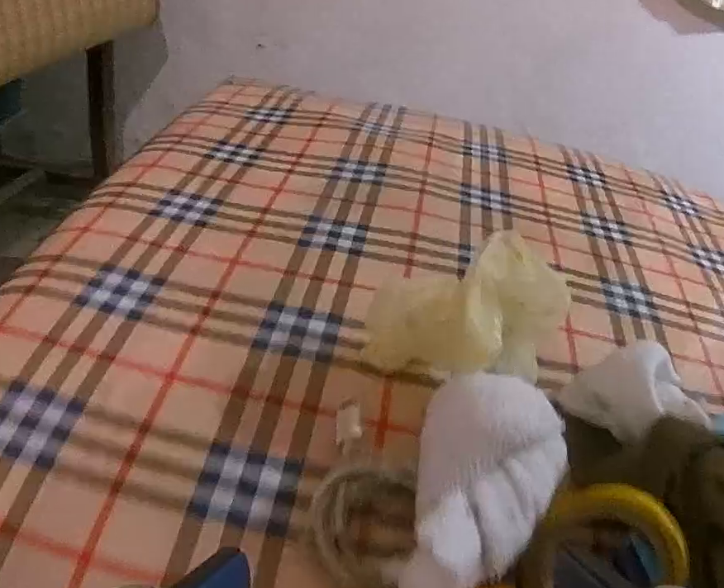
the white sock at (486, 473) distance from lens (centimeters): 19
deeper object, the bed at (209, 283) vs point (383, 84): point (383, 84)
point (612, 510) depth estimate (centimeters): 19
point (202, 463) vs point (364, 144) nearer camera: point (202, 463)
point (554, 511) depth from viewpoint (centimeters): 20
